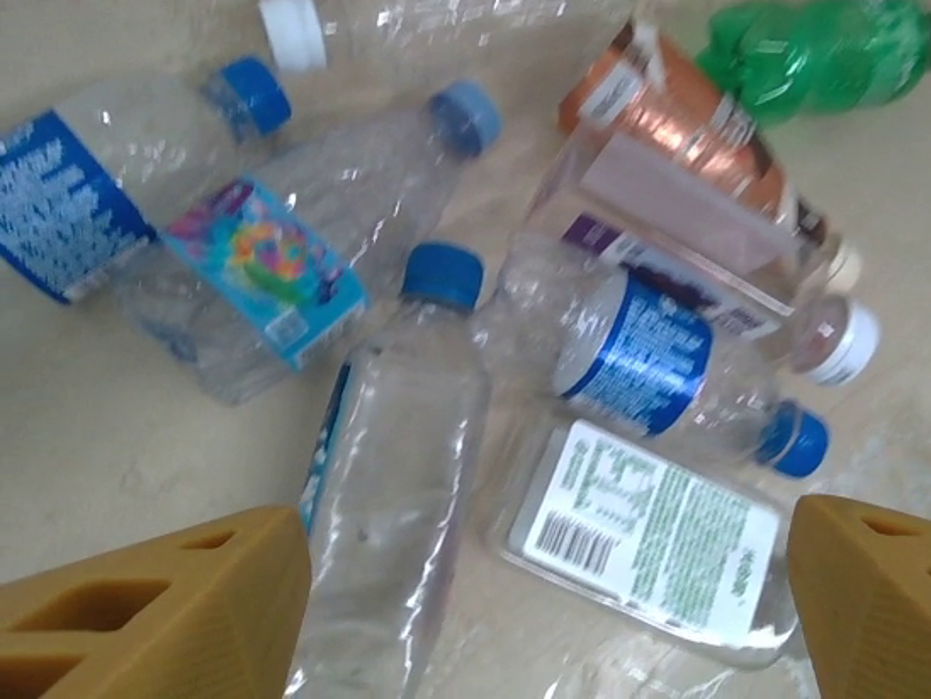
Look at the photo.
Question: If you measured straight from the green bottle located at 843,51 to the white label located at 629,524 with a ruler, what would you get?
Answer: Around 241 millimeters.

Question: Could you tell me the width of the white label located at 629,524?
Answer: Around 54 millimeters.

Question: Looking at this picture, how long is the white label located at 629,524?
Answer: Around 92 millimeters.

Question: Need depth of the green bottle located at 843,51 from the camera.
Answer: Around 316 millimeters.

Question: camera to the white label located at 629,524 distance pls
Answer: Around 246 millimeters.

